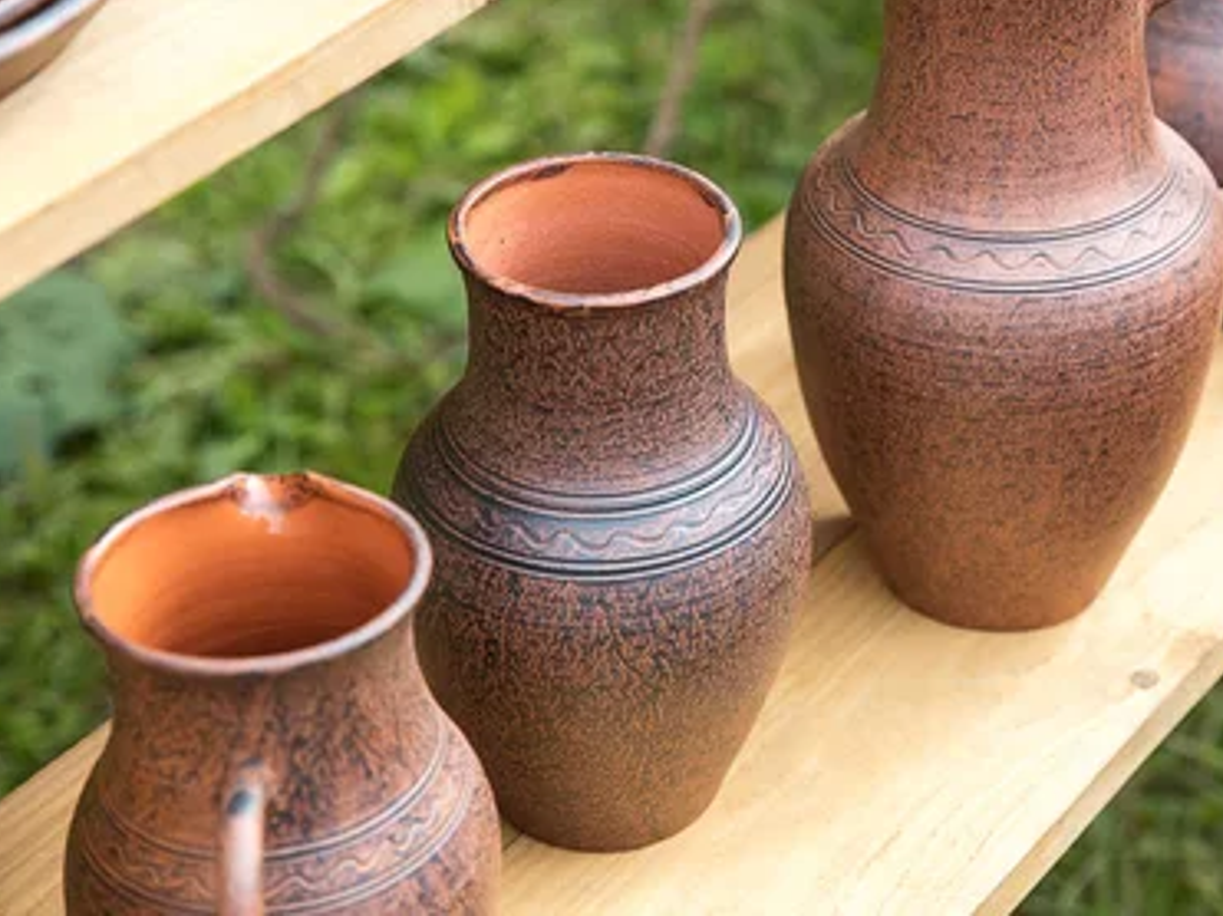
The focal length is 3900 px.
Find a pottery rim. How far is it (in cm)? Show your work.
Pixel: (271, 657)
Edge pixels: (77, 601), (433, 561)
Size in the image = sqrt((433 - 77)**2 + (601 - 561)**2) = 358 px
Real size ~ 9.9 cm
Distance from the camera = focal length * real size / size in the image = 3900 * 9.9 / 358 = 107.8 cm
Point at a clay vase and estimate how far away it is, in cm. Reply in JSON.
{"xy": [1023, 232], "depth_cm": 128.2}
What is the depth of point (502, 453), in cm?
120.8
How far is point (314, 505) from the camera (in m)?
1.15
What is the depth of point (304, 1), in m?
1.13
